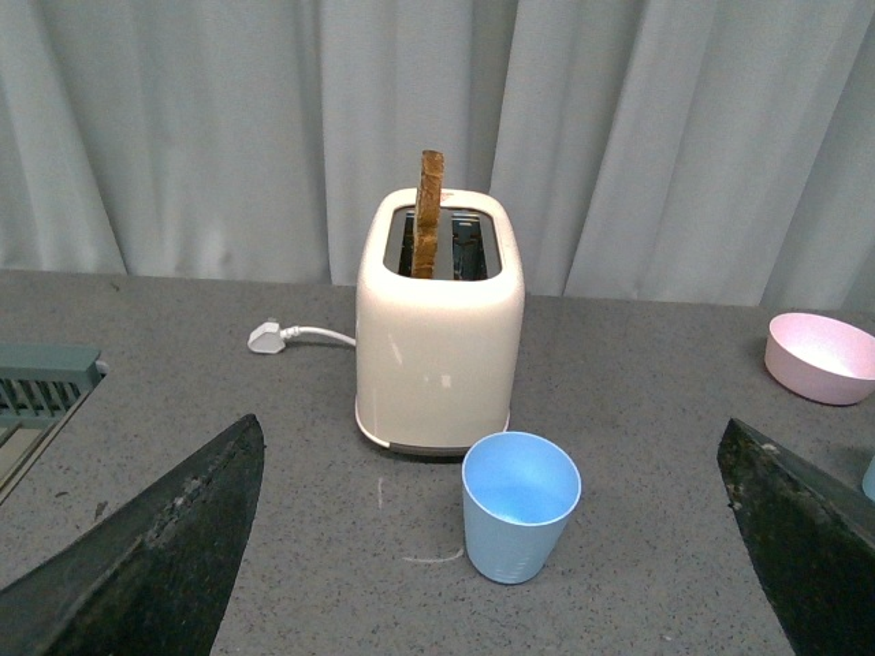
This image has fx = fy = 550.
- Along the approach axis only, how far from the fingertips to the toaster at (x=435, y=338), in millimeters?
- Something like 259 millimeters.
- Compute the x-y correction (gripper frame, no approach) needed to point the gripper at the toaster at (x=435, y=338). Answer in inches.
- The gripper should go 0.4 inches left and 5.1 inches down.
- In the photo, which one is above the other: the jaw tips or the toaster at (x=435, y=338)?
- In the photo, the toaster at (x=435, y=338) is above the jaw tips.
